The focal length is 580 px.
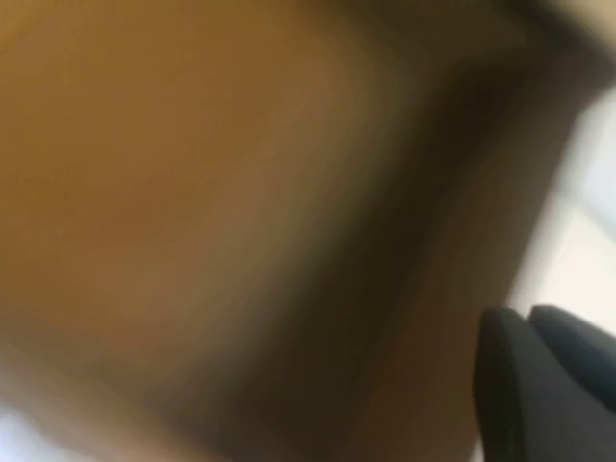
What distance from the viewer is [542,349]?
9.4 cm

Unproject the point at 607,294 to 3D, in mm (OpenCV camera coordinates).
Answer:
(351, 65, 671)

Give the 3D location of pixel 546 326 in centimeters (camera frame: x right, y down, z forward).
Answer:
(4.3, 1.6, 10.4)

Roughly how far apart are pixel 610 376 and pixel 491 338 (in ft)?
0.065

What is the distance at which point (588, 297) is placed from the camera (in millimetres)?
654

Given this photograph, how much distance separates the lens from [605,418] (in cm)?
7.7

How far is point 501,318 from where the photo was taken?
10.7 centimetres

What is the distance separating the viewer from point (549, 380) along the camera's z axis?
8.5 cm

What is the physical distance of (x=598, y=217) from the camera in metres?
0.734

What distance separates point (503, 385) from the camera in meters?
0.084

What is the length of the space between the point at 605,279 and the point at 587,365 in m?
0.669

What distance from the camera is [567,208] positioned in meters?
0.718

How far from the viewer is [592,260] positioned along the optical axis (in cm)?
68.9

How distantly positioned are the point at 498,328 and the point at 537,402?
0.025 meters

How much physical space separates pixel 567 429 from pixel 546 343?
27 mm

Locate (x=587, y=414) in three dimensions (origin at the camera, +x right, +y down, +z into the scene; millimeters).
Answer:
(38, 24, 78)
